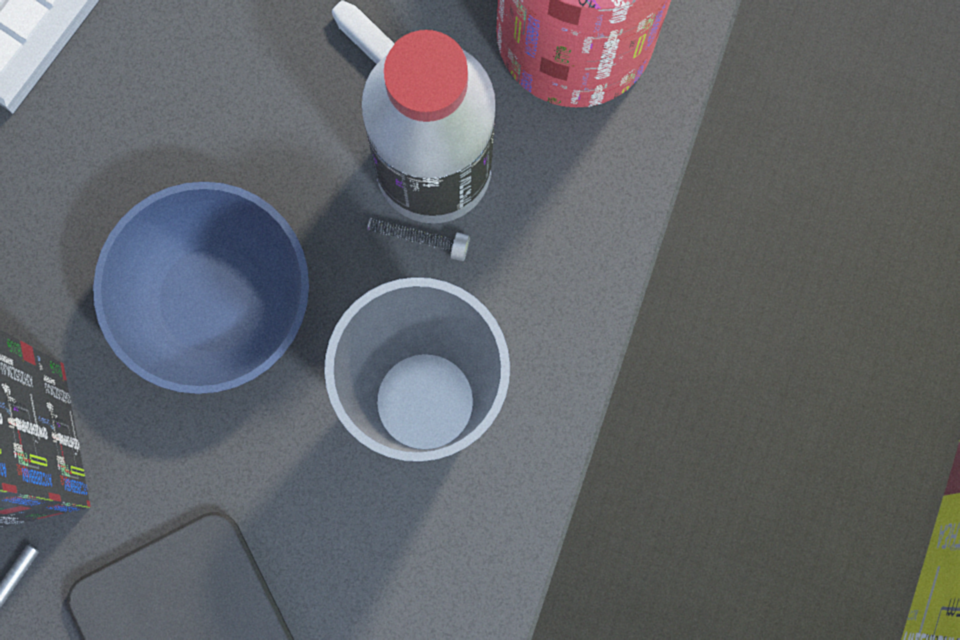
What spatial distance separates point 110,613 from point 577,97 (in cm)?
29.1

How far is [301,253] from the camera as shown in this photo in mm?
669

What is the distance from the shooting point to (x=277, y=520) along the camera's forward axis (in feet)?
2.249

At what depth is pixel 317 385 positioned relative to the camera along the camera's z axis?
0.695 meters

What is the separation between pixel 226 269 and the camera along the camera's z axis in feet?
2.290

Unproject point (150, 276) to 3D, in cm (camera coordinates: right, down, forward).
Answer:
(-14.0, -1.9, 69.3)

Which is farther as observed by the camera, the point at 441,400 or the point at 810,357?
the point at 810,357

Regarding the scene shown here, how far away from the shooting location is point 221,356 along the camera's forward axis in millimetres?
690

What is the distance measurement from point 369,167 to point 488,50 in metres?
0.074

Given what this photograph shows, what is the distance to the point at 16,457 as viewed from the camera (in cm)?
58.3

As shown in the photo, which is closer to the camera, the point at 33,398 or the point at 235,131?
the point at 33,398

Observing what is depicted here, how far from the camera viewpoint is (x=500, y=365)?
0.585m

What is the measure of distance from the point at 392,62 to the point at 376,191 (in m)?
0.137

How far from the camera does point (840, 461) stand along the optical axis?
1.413m

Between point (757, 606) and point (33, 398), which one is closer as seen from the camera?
point (33, 398)

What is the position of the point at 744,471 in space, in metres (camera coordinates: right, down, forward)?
(0.229, 0.131, 1.411)

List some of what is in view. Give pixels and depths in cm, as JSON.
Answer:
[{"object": "bowl", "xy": [201, 287], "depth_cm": 69.7}, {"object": "bolt", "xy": [424, 238], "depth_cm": 69.7}]

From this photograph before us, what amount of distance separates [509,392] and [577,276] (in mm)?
58
